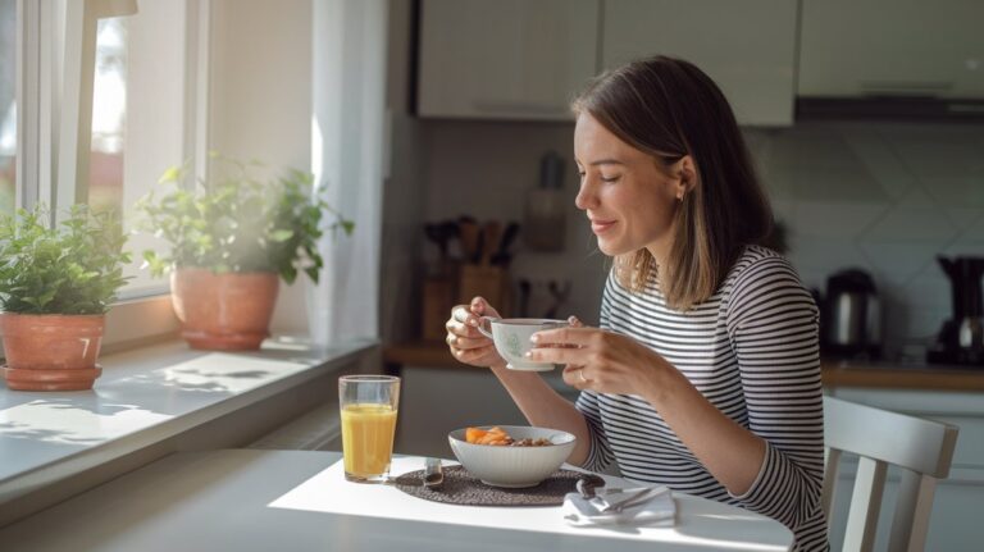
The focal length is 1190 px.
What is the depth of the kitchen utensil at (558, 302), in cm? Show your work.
Opposite edges: (556, 281), (551, 318)
Real span ≈ 11.3 cm
Span in pixels = √((556 − 551)² + (318 − 281)²) = 37 px
Depth = focal length × real span / span in pixels = 1190 × 11.3 / 37 = 363.4 cm
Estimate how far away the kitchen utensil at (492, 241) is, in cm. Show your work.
Opposite edges: (494, 219), (485, 264)
Real span ≈ 12.9 cm
Span in pixels = √((494 − 485)² + (264 − 219)²) = 46 px
Depth = focal length × real span / span in pixels = 1190 × 12.9 / 46 = 333.7 cm
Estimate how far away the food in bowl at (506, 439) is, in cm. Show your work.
Opposite edges: (464, 438), (551, 441)
Real span ≈ 10.2 cm
Span in pixels = √((551 − 464)² + (441 − 438)²) = 87 px
Depth = focal length × real span / span in pixels = 1190 × 10.2 / 87 = 139.5 cm
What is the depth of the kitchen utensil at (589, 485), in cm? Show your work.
Opposite edges: (575, 486), (603, 486)
Real span ≈ 3.2 cm
Span in pixels = 603 − 575 = 28 px
Depth = focal length × real span / span in pixels = 1190 × 3.2 / 28 = 136.0 cm
